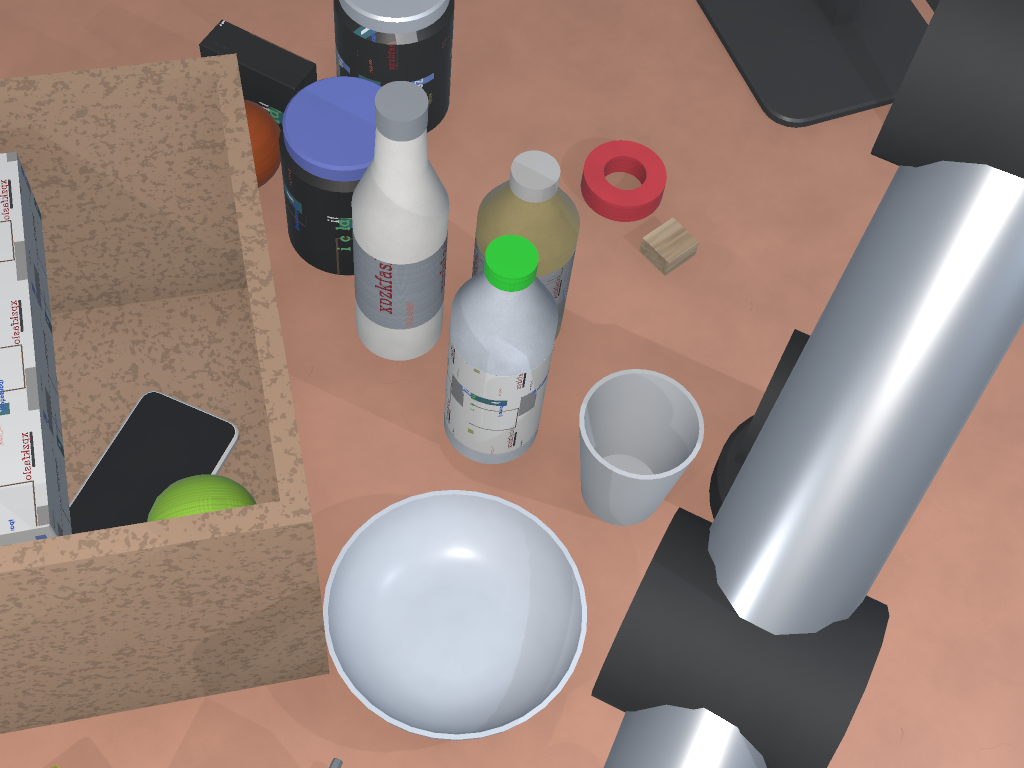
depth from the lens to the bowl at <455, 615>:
89 cm
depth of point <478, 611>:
89 cm
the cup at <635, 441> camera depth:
94 cm
